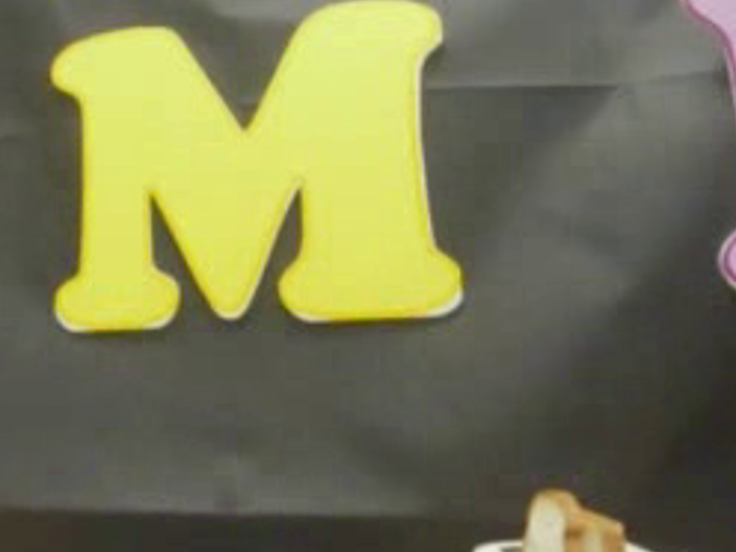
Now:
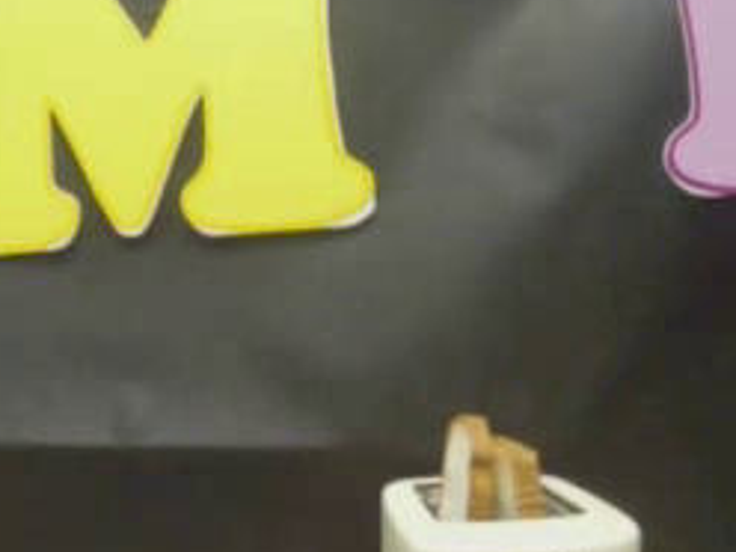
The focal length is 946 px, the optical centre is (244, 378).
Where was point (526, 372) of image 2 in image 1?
[594, 448]
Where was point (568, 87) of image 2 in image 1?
[635, 192]
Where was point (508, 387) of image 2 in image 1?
[578, 461]
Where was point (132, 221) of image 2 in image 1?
[230, 304]
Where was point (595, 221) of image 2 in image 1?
[656, 314]
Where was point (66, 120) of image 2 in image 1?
[166, 204]
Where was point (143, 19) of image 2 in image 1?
[242, 110]
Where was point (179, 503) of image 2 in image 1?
out of view
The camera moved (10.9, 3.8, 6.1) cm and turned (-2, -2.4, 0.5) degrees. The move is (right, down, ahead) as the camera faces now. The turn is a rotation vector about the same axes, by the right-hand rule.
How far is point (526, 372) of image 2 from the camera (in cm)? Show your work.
In image 1: (594, 448)
Lens distortion: too large to triangulate
Depth: about 63.6 cm
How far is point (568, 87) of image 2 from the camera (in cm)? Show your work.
In image 1: (635, 192)
Lens distortion: too large to triangulate
Depth: about 60.6 cm
